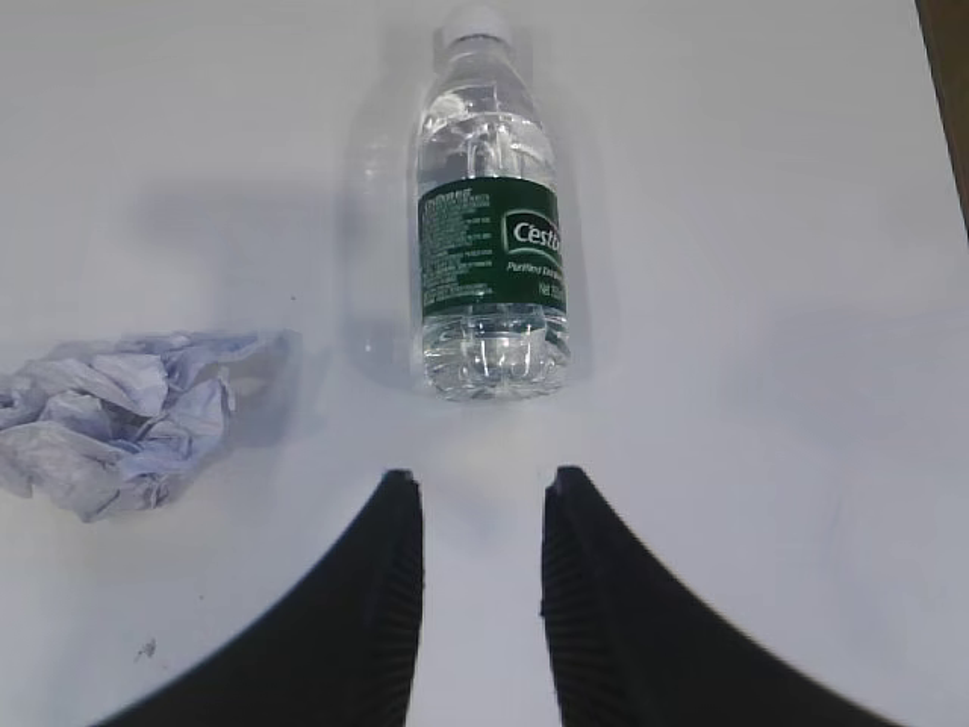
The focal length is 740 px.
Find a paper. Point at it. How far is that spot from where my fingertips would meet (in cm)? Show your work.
Where the fingertips would meet: at (481, 490), depth ≈ 12.1 cm
Paper: at (106, 424), depth ≈ 27.9 cm
Ahead = object depth - fingertip depth = 27.9 - 12.1 = 15.8 cm
Right of the fingertips ≈ -14.1 cm
Down from the fingertips ≈ 0.8 cm
Total distance = √(ahead² + right² + down²) = √(15.8² + (-14.1)² + 0.8²) = 21.2 cm
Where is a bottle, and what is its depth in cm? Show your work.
Pixel: (492, 280)
Edges: (418, 205), (556, 200)
Size in pixels = √((556 - 418)² + (205 - 200)²) = 138 px
Actual size ≈ 5.7 cm
Distance = focal length · actual size / size in pixels = 740 · 5.7 / 138 = 30.6 cm
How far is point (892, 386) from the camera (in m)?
0.354
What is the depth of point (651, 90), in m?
0.382
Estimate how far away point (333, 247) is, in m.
0.342
